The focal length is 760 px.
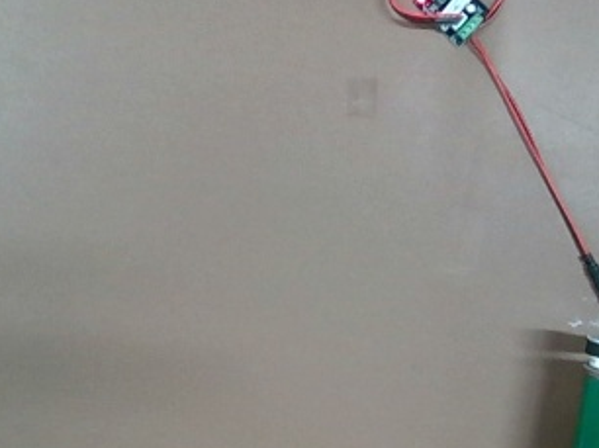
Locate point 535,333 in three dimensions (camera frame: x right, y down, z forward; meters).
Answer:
(0.187, 0.087, 0.591)

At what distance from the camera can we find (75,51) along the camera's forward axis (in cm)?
57.7

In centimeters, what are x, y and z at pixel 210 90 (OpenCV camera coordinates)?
(-6.7, -10.0, 57.9)

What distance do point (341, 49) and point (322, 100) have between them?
41 mm

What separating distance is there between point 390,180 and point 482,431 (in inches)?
8.41

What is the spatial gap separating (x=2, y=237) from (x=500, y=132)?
1.277 ft

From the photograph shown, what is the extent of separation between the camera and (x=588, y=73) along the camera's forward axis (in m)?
0.577

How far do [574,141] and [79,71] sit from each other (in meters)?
0.381

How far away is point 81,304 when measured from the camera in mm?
590

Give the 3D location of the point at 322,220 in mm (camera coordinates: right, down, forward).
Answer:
(18, -3, 586)

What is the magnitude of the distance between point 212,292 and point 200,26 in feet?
0.662

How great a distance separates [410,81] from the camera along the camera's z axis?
22.75 inches

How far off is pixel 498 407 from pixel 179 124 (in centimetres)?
33.4

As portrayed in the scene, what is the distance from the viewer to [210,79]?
578mm

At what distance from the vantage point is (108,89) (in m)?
0.579

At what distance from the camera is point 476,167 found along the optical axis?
0.582m

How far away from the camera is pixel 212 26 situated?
0.575m

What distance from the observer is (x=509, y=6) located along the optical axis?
574mm
